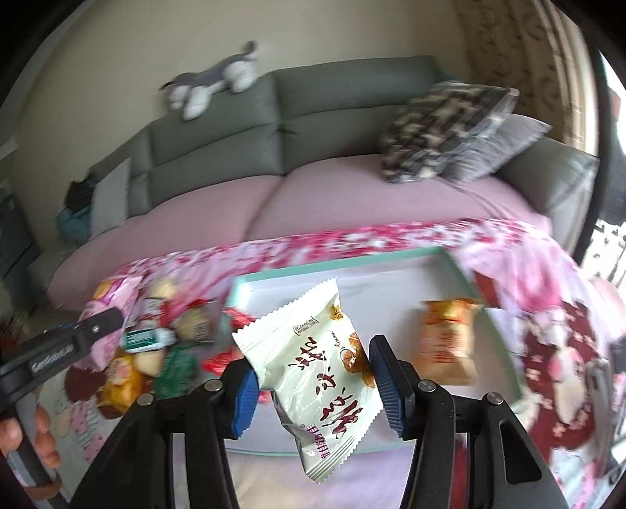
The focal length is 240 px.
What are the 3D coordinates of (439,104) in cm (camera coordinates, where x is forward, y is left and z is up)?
(41.9, -29.7, 41.8)

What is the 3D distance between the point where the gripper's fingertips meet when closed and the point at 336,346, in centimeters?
2.1

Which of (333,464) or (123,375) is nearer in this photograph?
(333,464)

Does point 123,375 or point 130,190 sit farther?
point 130,190

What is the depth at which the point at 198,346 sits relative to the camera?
27.9cm

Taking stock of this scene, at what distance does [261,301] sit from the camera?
0.32 metres

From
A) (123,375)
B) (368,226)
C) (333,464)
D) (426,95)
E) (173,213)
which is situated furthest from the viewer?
(173,213)

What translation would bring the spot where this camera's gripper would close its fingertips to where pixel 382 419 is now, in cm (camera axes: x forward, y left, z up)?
(4.9, -5.6, -8.9)

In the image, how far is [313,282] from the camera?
1.084ft

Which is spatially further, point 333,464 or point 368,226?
point 368,226

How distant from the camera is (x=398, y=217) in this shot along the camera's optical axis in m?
0.44

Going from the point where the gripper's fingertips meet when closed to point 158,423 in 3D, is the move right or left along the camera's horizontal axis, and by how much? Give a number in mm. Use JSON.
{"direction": "left", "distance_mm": 54}

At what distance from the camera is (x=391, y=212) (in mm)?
450

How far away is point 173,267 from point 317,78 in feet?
3.15

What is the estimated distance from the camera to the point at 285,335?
0.355ft

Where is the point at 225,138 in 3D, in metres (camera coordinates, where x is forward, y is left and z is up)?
(0.917, 0.423, 0.635)

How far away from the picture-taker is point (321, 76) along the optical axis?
0.79 meters

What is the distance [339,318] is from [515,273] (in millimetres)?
319

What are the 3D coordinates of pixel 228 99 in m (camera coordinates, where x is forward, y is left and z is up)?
(0.837, 0.409, 0.818)

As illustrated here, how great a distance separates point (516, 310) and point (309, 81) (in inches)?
43.54

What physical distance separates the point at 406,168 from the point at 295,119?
24.85 inches

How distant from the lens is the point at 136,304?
363mm

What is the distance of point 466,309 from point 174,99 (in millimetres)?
1518

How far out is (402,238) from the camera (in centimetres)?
37.6

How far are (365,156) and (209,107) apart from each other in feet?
2.55

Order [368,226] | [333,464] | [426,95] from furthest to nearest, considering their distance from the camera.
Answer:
1. [426,95]
2. [368,226]
3. [333,464]

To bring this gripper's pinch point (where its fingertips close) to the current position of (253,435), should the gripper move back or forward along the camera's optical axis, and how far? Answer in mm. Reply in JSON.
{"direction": "forward", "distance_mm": 56}
